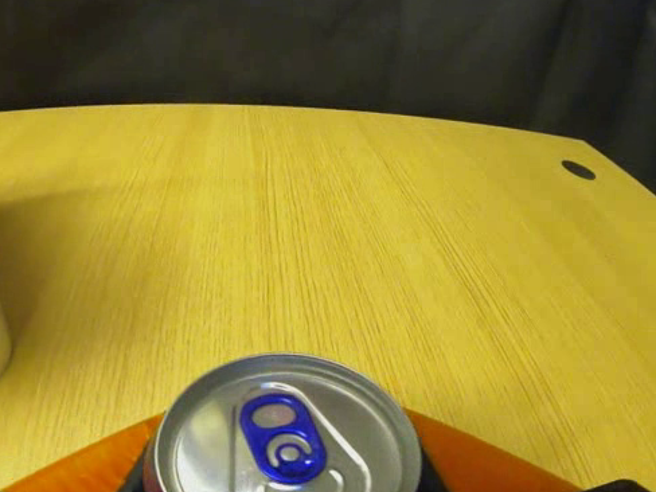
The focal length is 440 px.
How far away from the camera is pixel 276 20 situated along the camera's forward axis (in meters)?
0.509

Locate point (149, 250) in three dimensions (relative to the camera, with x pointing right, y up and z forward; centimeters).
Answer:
(-12.4, -0.4, 27.9)

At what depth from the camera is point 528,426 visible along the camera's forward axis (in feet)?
0.671

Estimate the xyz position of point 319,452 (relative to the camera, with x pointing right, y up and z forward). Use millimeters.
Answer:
(-1, -59, 95)

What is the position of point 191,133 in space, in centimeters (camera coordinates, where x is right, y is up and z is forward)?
(-15.2, 14.3, 44.4)

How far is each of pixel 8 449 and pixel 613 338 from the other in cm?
40.3

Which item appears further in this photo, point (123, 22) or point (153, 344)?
point (123, 22)

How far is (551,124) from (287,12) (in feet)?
1.589

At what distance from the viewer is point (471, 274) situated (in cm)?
31.1

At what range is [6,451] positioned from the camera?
0.456 ft

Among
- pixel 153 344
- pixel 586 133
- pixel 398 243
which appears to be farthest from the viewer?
pixel 586 133

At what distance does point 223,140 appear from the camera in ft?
1.430

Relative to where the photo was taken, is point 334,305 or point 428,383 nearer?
point 428,383

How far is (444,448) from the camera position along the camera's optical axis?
0.115m

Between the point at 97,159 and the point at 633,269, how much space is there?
1.847 feet

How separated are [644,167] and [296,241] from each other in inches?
28.17

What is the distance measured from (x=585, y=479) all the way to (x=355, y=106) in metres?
0.630

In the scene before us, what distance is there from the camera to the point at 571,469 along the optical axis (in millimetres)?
180

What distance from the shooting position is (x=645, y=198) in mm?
522

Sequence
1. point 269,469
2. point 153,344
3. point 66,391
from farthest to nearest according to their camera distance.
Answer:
point 153,344
point 66,391
point 269,469

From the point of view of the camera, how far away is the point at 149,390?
192 millimetres

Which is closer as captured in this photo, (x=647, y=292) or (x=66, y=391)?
(x=66, y=391)

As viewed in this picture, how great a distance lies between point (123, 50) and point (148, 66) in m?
0.047
